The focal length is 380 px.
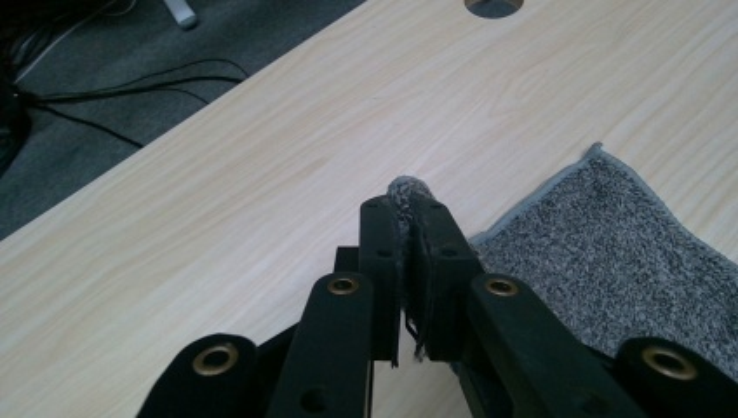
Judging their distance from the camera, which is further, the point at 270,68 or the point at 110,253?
the point at 270,68

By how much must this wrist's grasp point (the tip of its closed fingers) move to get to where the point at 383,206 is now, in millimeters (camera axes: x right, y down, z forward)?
(-5, -8, 8)

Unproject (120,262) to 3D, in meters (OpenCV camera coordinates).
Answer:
(-0.175, 0.037, 0.264)

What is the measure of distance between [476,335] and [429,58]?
27.8 centimetres

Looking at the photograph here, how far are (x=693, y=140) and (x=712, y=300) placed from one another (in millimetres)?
107

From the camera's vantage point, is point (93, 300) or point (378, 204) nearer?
point (378, 204)

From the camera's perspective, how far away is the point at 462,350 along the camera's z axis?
82 millimetres

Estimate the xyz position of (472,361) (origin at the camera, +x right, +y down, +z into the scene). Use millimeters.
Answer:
(21, 31, 77)

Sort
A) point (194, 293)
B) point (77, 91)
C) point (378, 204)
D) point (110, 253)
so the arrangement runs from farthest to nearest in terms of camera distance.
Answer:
point (77, 91) > point (110, 253) > point (194, 293) > point (378, 204)

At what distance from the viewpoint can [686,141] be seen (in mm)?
244

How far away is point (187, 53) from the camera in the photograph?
1.348 meters

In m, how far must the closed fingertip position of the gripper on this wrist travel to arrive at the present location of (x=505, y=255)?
0.137

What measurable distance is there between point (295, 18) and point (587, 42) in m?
1.274

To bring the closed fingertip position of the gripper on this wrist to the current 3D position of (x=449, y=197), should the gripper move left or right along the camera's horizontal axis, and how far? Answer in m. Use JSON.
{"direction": "right", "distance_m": 0.044}

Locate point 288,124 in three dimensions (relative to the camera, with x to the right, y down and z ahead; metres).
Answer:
(-0.064, -0.067, 0.299)

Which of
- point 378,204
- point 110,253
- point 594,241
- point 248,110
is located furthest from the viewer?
point 248,110

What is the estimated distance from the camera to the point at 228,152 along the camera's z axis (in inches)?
11.61

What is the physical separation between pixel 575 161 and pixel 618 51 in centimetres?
10.9

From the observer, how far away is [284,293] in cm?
23.7

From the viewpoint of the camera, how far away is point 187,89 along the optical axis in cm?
126.3

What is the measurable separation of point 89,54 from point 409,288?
1810 millimetres

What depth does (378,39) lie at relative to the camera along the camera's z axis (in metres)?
0.327

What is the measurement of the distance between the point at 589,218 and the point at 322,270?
16.8 cm

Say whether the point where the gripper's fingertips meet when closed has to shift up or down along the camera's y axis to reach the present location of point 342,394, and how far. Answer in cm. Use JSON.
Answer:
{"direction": "down", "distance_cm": 1.7}

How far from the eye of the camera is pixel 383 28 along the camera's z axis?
333 mm

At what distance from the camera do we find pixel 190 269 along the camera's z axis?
25.4cm

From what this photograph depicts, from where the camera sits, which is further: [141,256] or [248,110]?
[248,110]
